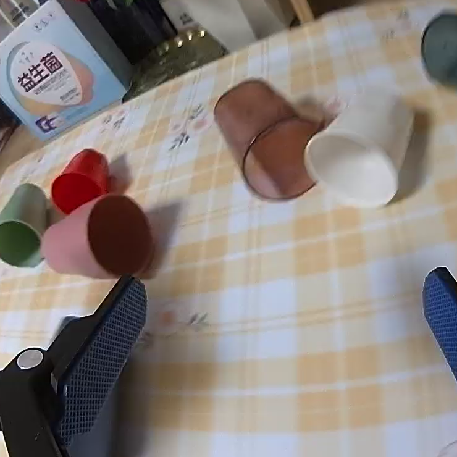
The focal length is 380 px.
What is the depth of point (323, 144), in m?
0.250
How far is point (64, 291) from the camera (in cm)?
33.5
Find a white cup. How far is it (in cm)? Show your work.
Position in the image: (357, 157)
Edges: (344, 202), (370, 92)
Size in pixels = sqrt((370 - 344)**2 + (202 - 92)**2) = 113 px
Actual size ~ 8.0 cm
Depth = focal length * actual size / size in pixels = 380 * 8.0 / 113 = 26.9 cm
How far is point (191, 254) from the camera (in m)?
0.300
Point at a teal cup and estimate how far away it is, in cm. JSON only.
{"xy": [14, 216], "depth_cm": 35.6}
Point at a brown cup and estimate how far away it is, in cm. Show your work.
Position in the image: (264, 133)
Edges: (233, 156), (309, 119)
Size in pixels = sqrt((309 - 233)**2 + (156 - 119)**2) = 85 px
Actual size ~ 6.0 cm
Depth = focal length * actual size / size in pixels = 380 * 6.0 / 85 = 26.8 cm
